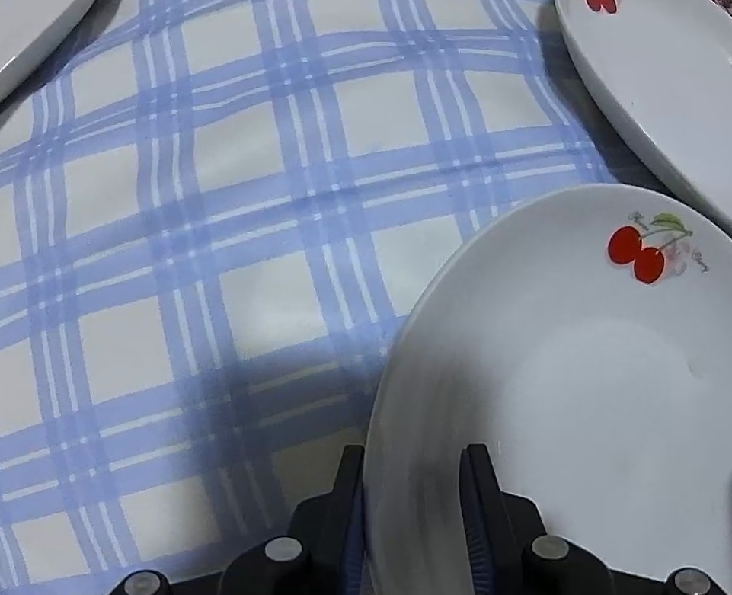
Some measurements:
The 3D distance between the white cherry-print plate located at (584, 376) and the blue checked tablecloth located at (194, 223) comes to 5.4 inches.
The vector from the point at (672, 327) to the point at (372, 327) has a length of 4.5 inches.
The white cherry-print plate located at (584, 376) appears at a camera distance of 5.6 inches.
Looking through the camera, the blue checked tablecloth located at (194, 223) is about 5.7 inches away.
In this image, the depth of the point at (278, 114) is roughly 6.0 inches.
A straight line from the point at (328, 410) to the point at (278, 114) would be 4.0 inches long.
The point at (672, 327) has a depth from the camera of 5.9 inches.
